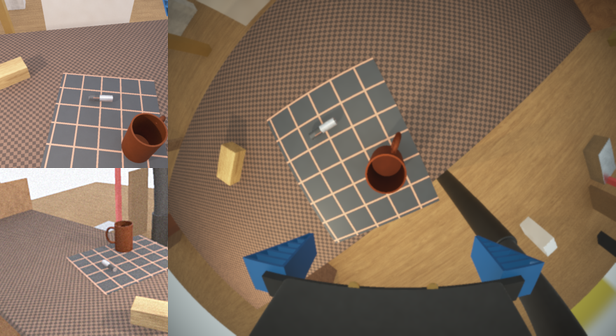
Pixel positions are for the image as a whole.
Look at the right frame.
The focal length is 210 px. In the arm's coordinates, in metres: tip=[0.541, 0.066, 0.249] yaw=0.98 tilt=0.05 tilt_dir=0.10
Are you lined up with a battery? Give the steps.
Battery: at (323, 128)
Spot straight below the gripper: (391, 156)
Offset right in the picture ~ -0.144 m
Offset up in the picture ~ 0.061 m
Picture right, in the arm's axes = (cos(yaw), sin(yaw)) = (cos(0.98), sin(0.98)) = (0.557, 0.830)
Picture up, in the arm's axes = (-sin(yaw), cos(yaw)) = (-0.830, 0.557)
Move = offset right * picture right + offset up * picture up = -0.144 * (0.557, 0.830) + 0.061 * (-0.830, 0.557) = (-0.131, -0.086) m
Target = tip + move = (0.541, 0.066) + (-0.131, -0.086) = (0.410, -0.020) m
Length of the move = sqrt((-0.131)**2 + (-0.086)**2) = 0.157 m
Lined up (within 0.02 m)? 0.157 >= 0.02, so no
